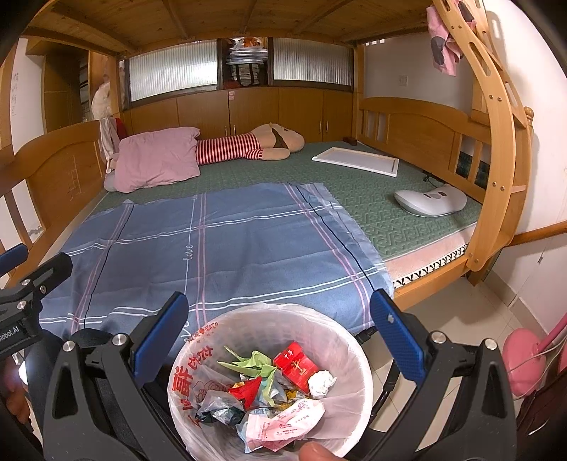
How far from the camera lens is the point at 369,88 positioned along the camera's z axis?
1.441 meters

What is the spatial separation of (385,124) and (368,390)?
164.9cm

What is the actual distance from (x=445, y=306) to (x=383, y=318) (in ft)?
3.290

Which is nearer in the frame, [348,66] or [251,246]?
[251,246]

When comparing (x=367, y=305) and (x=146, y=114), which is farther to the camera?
(x=146, y=114)

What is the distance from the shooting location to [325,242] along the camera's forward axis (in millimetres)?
565

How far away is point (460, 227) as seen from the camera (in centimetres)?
60.9

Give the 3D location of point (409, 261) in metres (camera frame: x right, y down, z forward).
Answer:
(0.343, 0.081, 0.505)

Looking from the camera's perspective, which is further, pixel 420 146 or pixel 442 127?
pixel 420 146

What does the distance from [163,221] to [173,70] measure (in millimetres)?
1337

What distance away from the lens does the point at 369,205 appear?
753 mm

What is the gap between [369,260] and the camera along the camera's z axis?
1.644 feet

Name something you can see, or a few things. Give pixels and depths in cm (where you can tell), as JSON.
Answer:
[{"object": "green crumpled paper", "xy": [253, 365], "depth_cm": 33.0}, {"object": "pink wrapper", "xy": [284, 424]}, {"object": "white plastic bag", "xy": [340, 340], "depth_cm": 27.8}, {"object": "red carton", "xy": [296, 364], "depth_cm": 34.1}, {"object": "white paper ball", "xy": [321, 383], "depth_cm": 30.6}]

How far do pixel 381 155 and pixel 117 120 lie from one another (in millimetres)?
1928

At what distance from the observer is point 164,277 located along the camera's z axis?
0.462m

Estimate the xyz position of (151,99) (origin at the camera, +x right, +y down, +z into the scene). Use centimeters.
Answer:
(-99.1, -100.2, 123.1)

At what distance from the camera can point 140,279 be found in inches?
17.76

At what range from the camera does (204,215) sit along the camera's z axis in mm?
702
